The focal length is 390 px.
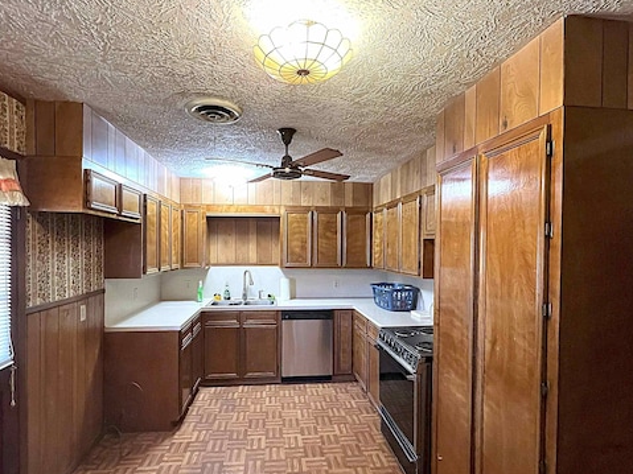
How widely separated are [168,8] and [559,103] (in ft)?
4.57

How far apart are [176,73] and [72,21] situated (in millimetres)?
479

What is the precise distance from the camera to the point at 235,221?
507 cm

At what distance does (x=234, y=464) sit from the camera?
2.71 m

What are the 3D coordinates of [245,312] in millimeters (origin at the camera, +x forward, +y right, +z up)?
(4288, -794, -842)

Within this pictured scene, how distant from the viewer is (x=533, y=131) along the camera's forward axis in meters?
1.54

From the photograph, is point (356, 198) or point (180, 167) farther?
point (356, 198)

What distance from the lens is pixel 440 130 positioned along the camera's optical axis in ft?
7.69

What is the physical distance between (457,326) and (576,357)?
0.69 m

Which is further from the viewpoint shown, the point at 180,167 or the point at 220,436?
the point at 180,167

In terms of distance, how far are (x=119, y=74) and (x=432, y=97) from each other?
62.1 inches

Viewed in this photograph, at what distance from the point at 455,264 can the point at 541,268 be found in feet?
2.15

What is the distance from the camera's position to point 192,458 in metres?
2.77

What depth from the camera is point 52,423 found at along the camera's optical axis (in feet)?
7.61

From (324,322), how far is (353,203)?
149 centimetres

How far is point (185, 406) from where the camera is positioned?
345 cm

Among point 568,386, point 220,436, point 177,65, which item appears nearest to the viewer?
point 568,386

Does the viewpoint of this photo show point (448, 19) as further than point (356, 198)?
No

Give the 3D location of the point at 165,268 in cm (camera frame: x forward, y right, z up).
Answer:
(375, -147, -31)

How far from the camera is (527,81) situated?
1.60 metres

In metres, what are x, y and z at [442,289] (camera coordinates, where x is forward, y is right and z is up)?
(2.27, 0.72, -0.31)

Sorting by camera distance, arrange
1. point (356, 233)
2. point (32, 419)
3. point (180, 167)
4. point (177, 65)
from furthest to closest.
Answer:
1. point (356, 233)
2. point (180, 167)
3. point (32, 419)
4. point (177, 65)

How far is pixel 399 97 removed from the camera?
215 centimetres
